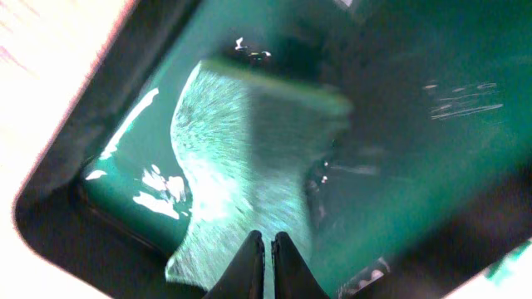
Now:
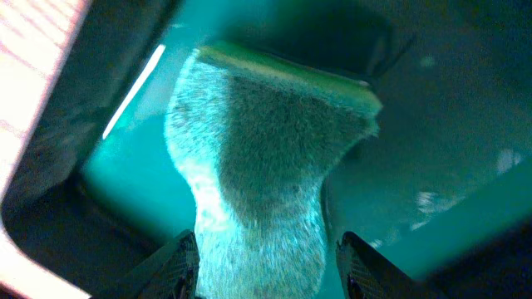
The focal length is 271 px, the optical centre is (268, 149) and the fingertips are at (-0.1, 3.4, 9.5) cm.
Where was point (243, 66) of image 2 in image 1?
[237, 76]
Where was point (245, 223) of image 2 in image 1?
[239, 208]
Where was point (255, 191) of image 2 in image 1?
[248, 178]
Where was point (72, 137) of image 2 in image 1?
[84, 139]
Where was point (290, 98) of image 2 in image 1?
[275, 100]
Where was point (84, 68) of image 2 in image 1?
[105, 80]
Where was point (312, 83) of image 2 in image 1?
[293, 89]
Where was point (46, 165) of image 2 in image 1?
[59, 165]
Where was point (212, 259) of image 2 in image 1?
[209, 246]
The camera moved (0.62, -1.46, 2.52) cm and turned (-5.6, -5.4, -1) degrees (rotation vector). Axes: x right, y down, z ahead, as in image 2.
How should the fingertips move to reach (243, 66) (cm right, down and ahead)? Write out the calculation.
In image 1: (237, 76)
Lens distortion: small
With the camera's turn undone = (237, 76) rotated by (5.6, 5.4, 1) degrees = (264, 47)
Parallax in x = 264 - 243 = 21 px
Pixels from centre = 264 - 268 = -4 px
Depth = (focal length * move right - pixels from centre * move ahead) / parallax = (271 * 0.62 - (-4) * 2.52) / 21 = (168.02 - (-10.08)) / 21 = 178.1 / 21 = 8.5 cm
Right of the camera = (x - centre x) * depth / focal length = (243 - 268) * 8.5 / 271 = -0.8 cm
Down from the camera = (y - centre y) * depth / focal length = (66 - 149) * 8.5 / 271 = -2.6 cm
From the fingertips = (right, down, depth) - fingertips = (-0.8, -2.6, 8.5) - (-0.1, 3.4, 9.5) = (-0.7, -6.0, -1.0) cm
Between the fingers? no
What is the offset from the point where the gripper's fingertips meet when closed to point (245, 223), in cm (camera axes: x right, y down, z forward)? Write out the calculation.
In image 1: (239, 208)
Lens distortion: small
With the camera's turn undone = (239, 208) rotated by (5.6, 5.4, 1) degrees = (264, 180)
Parallax in y = 180 - 223 = -43 px
Pixels from centre = 180 - 149 = 31 px
Depth = (focal length * move down - pixels from centre * move ahead) / parallax = (271 * (-1.46) - 31 * 2.52) / (-43) = (-395.66 - 78.12) / (-43) = -473.78 / (-43) = 11.0 cm
Right of the camera = (x - centre x) * depth / focal length = (245 - 268) * 11.0 / 271 = -0.9 cm
Down from the camera = (y - centre y) * depth / focal length = (223 - 149) * 11.0 / 271 = 3.0 cm
From the fingertips = (right, down, depth) - fingertips = (-0.9, 3.0, 11.0) - (-0.1, 3.4, 9.5) = (-0.8, -0.4, 1.5) cm
Between the fingers? maybe
